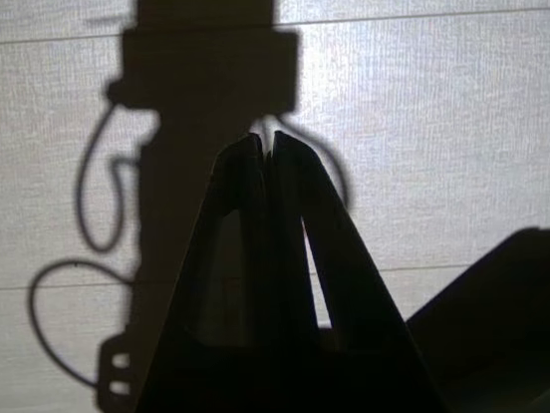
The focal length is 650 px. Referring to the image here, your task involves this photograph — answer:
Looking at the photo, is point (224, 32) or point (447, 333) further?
point (447, 333)

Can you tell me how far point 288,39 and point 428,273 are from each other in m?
0.22

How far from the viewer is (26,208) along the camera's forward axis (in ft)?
1.64

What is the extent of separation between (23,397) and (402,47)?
426 millimetres

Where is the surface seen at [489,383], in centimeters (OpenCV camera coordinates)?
(17.6, 14.6, 56.5)

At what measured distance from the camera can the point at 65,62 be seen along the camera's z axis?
0.47 meters

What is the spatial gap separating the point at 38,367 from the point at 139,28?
0.30 meters

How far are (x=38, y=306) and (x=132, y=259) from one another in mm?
90

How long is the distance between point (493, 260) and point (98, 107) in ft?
1.10

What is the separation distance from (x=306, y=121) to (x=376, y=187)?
3.00 inches

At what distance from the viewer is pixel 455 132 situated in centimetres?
51.1

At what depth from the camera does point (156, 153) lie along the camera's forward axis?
0.50 m

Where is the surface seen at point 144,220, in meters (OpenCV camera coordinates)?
(-0.104, 0.011, 0.511)

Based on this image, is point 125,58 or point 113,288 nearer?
point 125,58

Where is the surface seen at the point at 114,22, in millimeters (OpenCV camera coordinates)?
(-120, -137, 467)

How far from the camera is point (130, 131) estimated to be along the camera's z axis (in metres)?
0.49

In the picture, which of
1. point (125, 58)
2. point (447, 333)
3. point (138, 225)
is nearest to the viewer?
point (125, 58)

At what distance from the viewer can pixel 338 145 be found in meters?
0.51

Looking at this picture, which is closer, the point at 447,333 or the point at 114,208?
the point at 114,208

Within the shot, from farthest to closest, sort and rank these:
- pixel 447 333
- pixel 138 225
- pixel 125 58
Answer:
1. pixel 447 333
2. pixel 138 225
3. pixel 125 58

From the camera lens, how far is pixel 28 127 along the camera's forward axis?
0.48 metres

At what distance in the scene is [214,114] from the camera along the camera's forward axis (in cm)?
49.3

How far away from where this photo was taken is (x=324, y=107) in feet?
1.64
